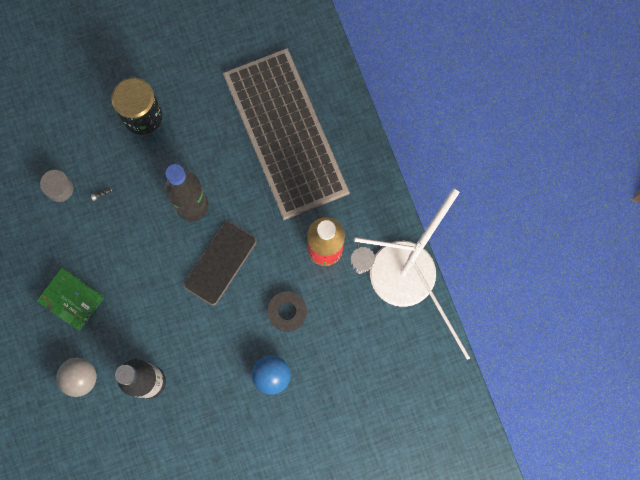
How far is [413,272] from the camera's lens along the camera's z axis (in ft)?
5.807

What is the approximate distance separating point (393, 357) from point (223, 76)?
1.998 feet

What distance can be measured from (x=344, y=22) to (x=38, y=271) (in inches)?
55.37

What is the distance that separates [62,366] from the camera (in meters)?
1.693

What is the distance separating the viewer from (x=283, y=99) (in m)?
1.829

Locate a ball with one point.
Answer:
[76,377]

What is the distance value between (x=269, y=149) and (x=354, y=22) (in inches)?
46.00

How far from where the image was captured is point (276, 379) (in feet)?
5.519

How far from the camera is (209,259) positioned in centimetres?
177.7

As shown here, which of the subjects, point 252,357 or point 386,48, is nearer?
point 252,357

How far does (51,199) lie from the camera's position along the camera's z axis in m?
1.797

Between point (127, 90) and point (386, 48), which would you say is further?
point (386, 48)

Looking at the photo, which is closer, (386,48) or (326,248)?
(326,248)

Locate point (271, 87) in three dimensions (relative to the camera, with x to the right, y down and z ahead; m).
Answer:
(-0.090, -0.282, 1.830)

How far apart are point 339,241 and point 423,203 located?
3.745 feet

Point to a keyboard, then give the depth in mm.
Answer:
[286, 134], 1816 mm

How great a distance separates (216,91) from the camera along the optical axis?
6.054ft

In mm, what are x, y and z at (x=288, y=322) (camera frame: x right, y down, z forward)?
(-56, 146, 1746)

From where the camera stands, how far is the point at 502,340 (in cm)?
269.3
